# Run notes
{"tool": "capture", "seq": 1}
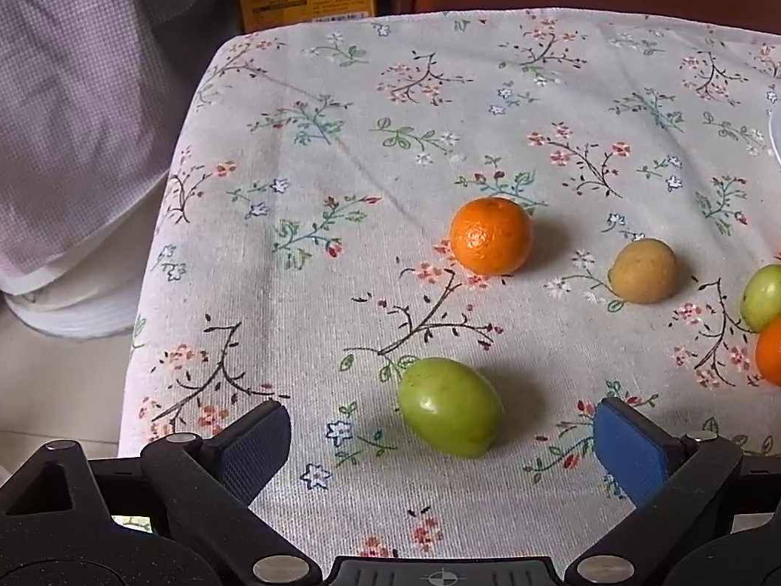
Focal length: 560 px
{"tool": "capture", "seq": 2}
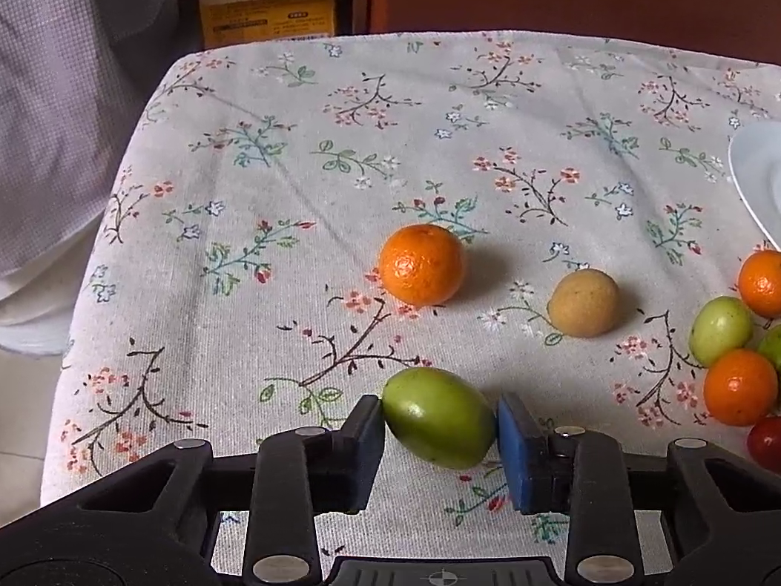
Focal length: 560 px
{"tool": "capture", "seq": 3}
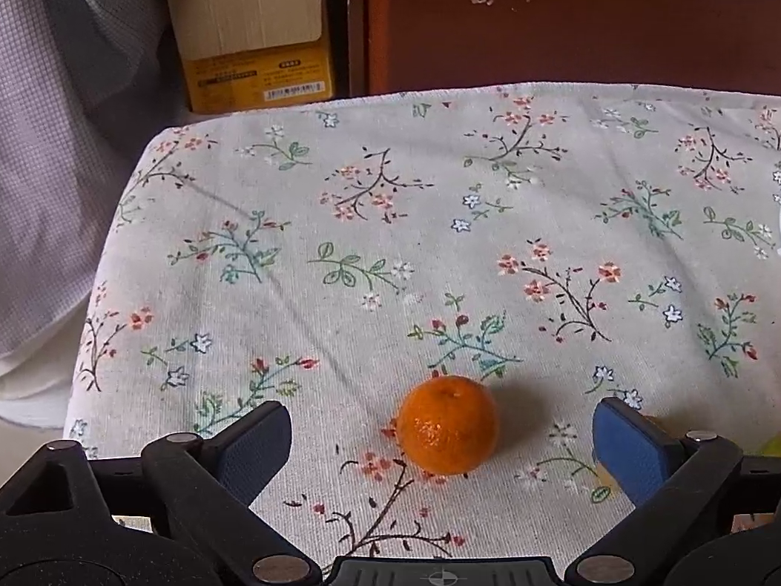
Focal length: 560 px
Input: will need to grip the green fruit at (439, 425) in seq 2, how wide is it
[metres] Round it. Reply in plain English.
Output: About 0.03 metres, judging by the image.
